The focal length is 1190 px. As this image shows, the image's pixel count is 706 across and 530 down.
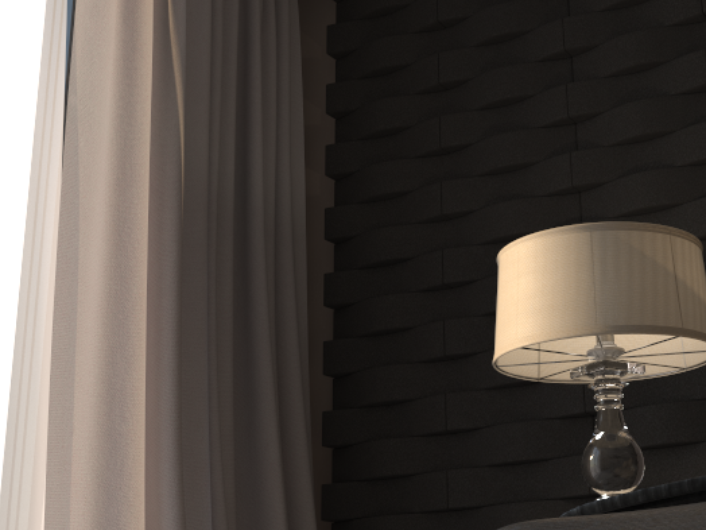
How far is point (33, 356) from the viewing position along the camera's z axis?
2.58 meters

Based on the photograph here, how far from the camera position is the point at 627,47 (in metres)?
3.06

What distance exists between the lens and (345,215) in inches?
138

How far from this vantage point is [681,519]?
646 millimetres

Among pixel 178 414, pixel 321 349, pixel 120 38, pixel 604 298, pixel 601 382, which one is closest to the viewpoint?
pixel 604 298

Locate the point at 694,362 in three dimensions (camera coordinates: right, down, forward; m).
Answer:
(0.73, 0.21, 2.46)

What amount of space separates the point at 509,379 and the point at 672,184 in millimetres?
651

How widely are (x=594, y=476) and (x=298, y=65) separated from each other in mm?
1897

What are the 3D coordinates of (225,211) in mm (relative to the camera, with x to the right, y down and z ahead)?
(-329, -144, 3238)

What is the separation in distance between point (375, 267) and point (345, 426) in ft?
1.49

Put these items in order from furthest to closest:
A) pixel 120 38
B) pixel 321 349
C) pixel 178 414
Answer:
1. pixel 321 349
2. pixel 120 38
3. pixel 178 414

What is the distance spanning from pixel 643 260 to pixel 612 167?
857mm

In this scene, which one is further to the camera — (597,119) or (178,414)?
(597,119)

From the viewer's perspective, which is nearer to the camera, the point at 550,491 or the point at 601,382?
the point at 601,382

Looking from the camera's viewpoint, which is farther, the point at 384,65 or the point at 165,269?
the point at 384,65

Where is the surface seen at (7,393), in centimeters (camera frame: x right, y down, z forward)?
(-67, 25, 251)

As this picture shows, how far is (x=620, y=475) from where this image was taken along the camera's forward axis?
2254mm

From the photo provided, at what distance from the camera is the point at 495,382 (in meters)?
3.06

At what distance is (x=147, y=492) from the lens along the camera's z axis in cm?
275

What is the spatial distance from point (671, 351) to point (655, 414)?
0.31m

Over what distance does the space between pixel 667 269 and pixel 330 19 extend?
6.25ft

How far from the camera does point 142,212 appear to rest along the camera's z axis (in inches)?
112

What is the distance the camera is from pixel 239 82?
349 cm
